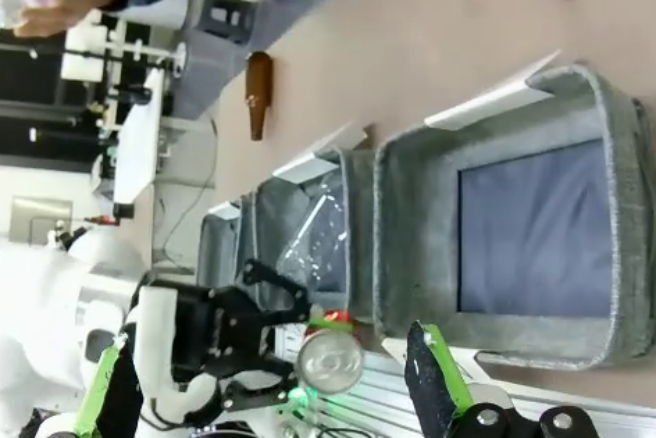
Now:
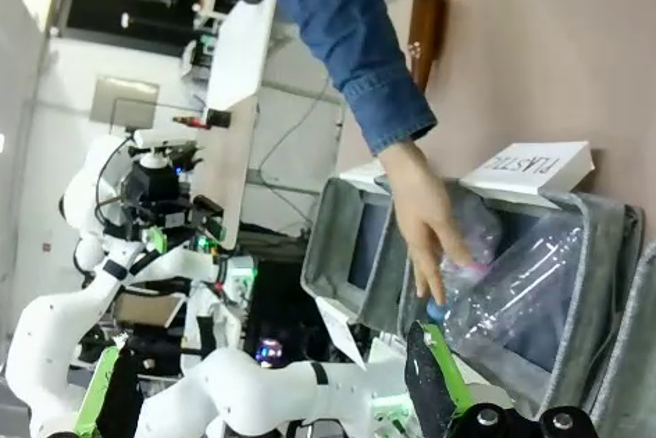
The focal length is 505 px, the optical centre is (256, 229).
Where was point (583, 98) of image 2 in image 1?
[357, 95]
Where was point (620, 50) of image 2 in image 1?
[375, 53]
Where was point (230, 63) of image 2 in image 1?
[129, 160]
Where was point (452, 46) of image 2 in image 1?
[279, 93]
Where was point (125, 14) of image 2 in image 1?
[33, 129]
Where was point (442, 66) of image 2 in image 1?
[274, 110]
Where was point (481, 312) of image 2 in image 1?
[313, 266]
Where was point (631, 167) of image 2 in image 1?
[391, 127]
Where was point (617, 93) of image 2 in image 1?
[377, 82]
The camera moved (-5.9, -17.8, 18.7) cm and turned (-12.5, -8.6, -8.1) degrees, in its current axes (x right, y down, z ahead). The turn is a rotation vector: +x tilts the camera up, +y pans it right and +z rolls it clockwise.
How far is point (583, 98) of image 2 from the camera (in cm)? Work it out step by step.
Match in image 1: (357, 95)
Lens distortion: too large to triangulate
Depth ≈ 44.9 cm
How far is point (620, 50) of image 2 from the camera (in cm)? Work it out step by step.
Match in image 1: (375, 53)
Lens distortion: too large to triangulate
Depth ≈ 39.7 cm
